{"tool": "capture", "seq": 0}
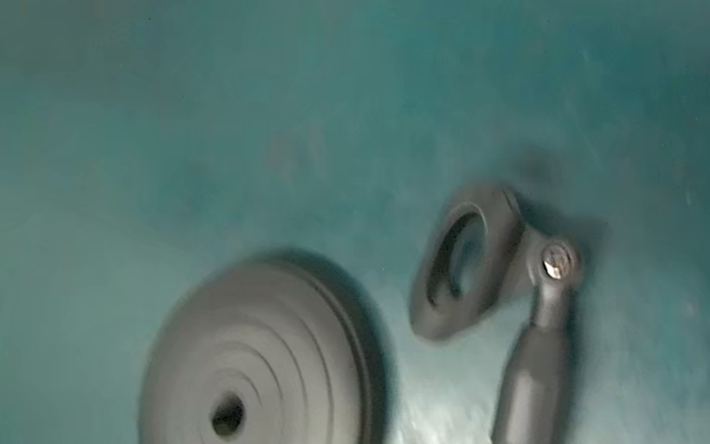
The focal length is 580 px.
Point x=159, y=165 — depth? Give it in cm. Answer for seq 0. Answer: 33.6
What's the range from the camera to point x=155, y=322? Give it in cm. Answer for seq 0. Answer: 32.4
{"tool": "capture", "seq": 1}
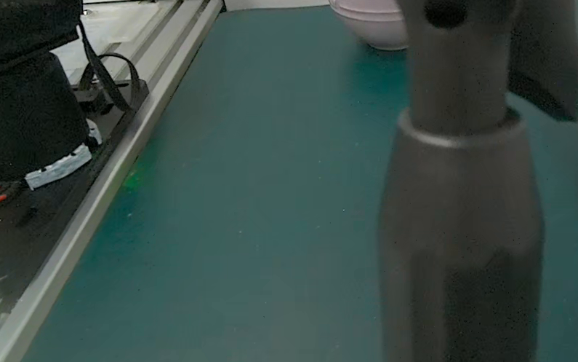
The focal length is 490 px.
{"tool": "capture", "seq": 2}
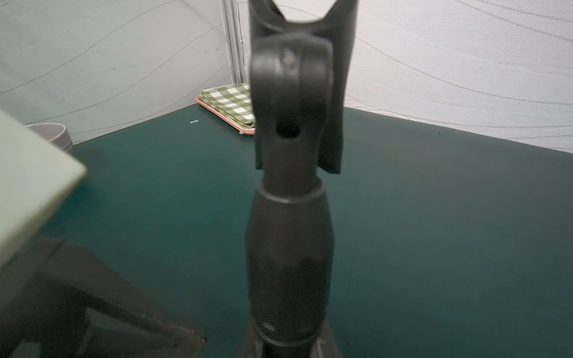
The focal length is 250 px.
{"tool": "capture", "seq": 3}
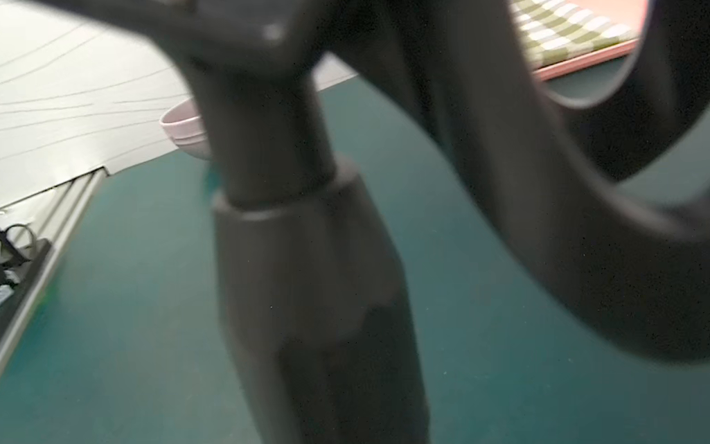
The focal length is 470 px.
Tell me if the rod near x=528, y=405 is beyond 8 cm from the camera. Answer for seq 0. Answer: yes
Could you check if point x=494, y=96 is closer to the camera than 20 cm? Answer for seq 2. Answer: no
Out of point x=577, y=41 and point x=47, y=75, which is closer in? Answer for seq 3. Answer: point x=577, y=41
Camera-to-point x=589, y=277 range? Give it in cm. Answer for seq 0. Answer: 21.3
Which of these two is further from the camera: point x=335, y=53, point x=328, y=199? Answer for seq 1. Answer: point x=335, y=53
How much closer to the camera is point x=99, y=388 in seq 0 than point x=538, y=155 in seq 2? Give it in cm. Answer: 8.0
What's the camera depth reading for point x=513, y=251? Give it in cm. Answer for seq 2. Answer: 26.0
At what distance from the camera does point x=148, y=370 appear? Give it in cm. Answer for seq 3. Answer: 30.7
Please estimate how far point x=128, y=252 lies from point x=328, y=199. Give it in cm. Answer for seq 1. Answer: 11.2
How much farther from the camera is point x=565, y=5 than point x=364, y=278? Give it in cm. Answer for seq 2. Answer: 12.2
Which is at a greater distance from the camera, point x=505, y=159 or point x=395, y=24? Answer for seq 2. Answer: point x=395, y=24
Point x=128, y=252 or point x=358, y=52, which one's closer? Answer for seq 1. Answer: point x=128, y=252
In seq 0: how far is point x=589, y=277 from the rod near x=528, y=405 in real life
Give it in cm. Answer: 5.0
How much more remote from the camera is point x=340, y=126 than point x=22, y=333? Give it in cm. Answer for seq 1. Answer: 9.7
